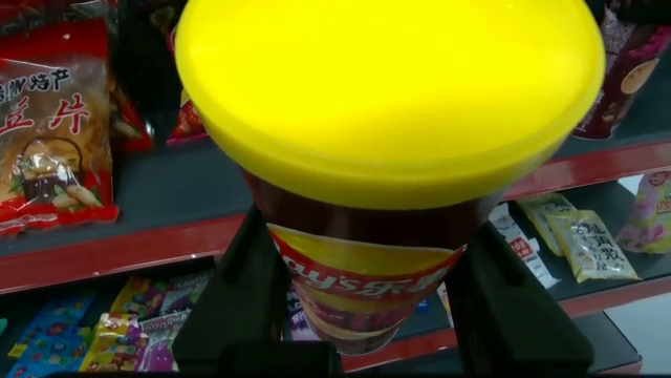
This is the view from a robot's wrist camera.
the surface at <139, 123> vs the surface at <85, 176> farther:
surface at <139, 123>
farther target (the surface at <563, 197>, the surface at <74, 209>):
surface at <563, 197>
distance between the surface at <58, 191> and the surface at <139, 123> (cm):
16
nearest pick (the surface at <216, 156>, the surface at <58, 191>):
surface at <58, 191>
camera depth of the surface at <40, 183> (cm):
37
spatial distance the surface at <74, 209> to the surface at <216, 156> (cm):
17
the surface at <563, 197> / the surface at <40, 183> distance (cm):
106
